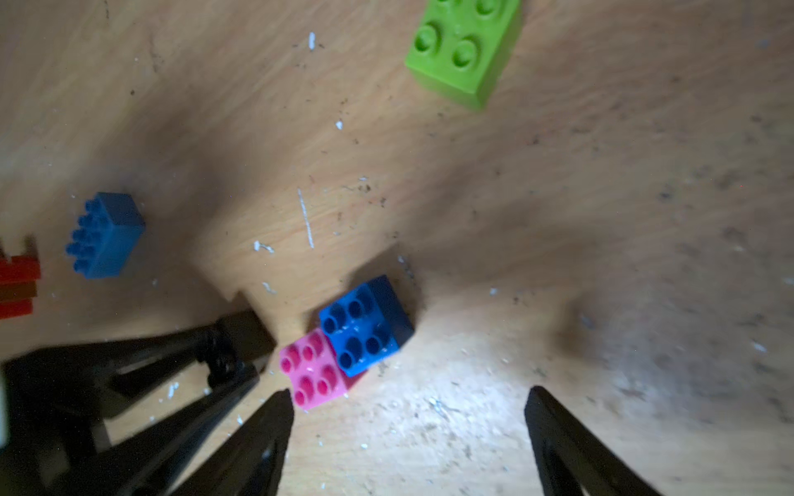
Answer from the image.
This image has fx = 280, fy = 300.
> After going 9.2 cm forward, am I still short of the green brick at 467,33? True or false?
false
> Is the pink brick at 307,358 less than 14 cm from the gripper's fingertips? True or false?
true
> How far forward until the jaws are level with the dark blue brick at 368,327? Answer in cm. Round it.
3 cm
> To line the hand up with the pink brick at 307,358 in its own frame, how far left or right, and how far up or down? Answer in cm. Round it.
left 5 cm, then down 2 cm
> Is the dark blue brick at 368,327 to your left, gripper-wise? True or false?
true
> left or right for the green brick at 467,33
right
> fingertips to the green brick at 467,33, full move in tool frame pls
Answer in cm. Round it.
right 2 cm, then up 11 cm, then forward 6 cm
